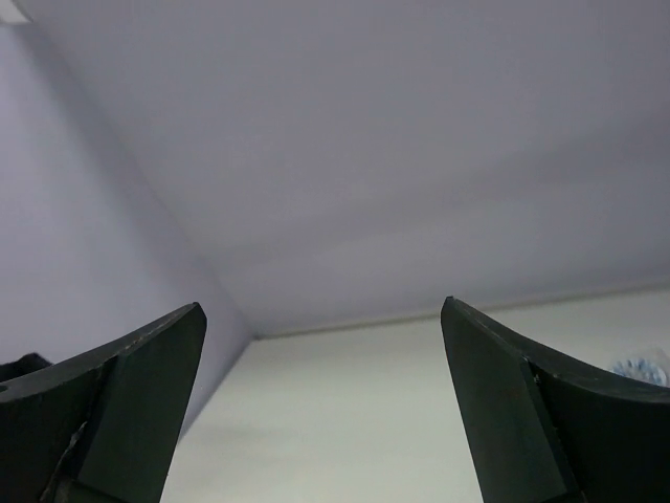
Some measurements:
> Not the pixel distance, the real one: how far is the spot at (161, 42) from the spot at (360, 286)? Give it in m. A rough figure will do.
0.65 meters
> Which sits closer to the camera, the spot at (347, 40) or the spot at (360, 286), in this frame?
The spot at (347, 40)
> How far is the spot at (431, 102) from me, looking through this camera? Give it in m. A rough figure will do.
0.68 meters
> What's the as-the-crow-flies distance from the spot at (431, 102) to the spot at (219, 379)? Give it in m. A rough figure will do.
0.84 meters
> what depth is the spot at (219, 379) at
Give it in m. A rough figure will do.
1.08 meters
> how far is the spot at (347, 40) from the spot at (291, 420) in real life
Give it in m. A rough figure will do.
0.71 meters
